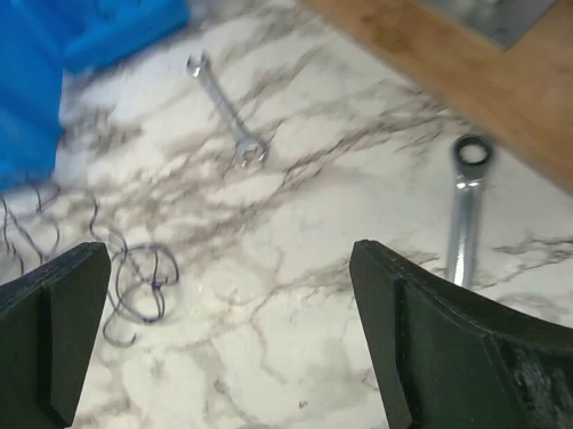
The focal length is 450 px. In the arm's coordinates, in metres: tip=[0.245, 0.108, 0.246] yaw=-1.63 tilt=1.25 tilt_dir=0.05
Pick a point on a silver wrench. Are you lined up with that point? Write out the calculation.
Silver wrench: at (250, 150)
Where the gripper would land, going straight down: (334, 314)
Error right in the image ≈ -0.066 m
Error up in the image ≈ 0.153 m
Image right, in the arm's axes = (cos(yaw), sin(yaw)) = (cos(-1.63), sin(-1.63)) = (-0.059, -0.998)
Image up, in the arm's axes = (-sin(yaw), cos(yaw)) = (0.998, -0.059)
Move = error right × image right + error up × image up = -0.066 × (-0.059, -0.998) + 0.153 × (0.998, -0.059) = (0.157, 0.057) m
New position = tip + move = (0.245, 0.108) + (0.157, 0.057) = (0.402, 0.165) m
Length of the move = √(0.157² + 0.057²) = 0.167 m
Lined up (within 0.02 m)? 0.167 ≥ 0.02, so no
